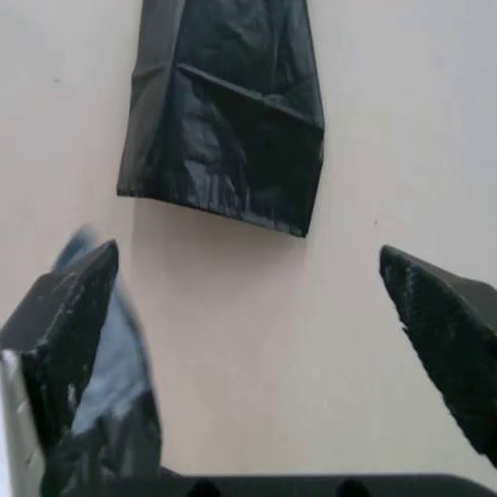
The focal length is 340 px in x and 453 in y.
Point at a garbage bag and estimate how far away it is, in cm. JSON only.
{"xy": [226, 135], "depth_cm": 40.7}
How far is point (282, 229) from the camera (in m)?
0.438
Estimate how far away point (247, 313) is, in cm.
49.5
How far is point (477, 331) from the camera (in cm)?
8.2
